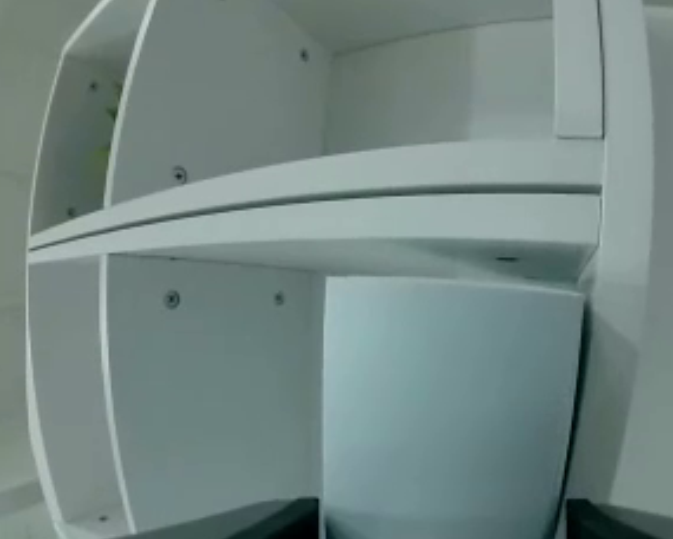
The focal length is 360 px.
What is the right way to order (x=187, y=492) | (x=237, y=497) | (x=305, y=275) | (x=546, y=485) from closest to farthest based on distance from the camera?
(x=546, y=485) < (x=187, y=492) < (x=237, y=497) < (x=305, y=275)

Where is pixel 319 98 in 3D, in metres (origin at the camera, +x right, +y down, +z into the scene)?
(-0.027, -0.217, 0.453)

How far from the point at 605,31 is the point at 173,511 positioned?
0.432 metres

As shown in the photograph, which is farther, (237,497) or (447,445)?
(237,497)

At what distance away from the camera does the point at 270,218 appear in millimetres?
158

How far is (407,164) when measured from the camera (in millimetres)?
123

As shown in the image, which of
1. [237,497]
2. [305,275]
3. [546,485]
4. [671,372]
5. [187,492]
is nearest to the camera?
[546,485]

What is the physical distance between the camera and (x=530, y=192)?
0.330ft

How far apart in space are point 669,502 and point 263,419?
438 millimetres

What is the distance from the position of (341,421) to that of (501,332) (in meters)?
0.044

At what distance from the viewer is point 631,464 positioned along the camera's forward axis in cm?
22.5

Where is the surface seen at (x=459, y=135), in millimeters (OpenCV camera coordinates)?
(123, -145, 358)

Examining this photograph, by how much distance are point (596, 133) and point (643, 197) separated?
0.024 m

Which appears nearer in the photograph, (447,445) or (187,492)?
(447,445)

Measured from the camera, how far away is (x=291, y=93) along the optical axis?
0.412 m

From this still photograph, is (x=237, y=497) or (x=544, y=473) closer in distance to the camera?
(x=544, y=473)

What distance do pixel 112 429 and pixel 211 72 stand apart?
31.5cm

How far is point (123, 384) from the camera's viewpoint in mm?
270

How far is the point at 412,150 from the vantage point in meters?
0.122

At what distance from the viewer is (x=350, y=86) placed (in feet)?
1.466

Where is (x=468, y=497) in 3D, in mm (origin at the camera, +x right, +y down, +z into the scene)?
(28, 51, 66)

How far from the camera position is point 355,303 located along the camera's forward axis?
0.274 ft

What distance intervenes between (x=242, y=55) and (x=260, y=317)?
26.7 cm
